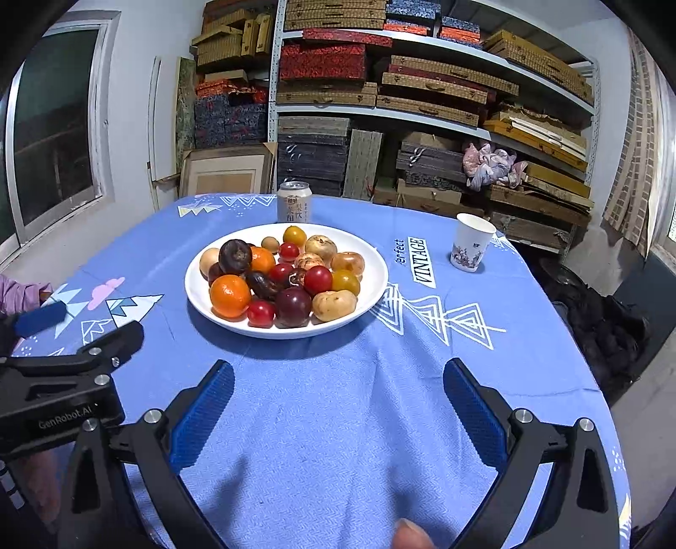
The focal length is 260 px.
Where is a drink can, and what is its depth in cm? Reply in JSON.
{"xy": [294, 202], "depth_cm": 43.7}
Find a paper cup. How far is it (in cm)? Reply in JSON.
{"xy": [471, 241], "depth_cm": 37.8}
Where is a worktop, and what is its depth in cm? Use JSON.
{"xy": [338, 422], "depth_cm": 19.3}
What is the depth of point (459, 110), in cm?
97.7
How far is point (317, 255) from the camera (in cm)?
33.6
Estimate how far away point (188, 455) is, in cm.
6.0
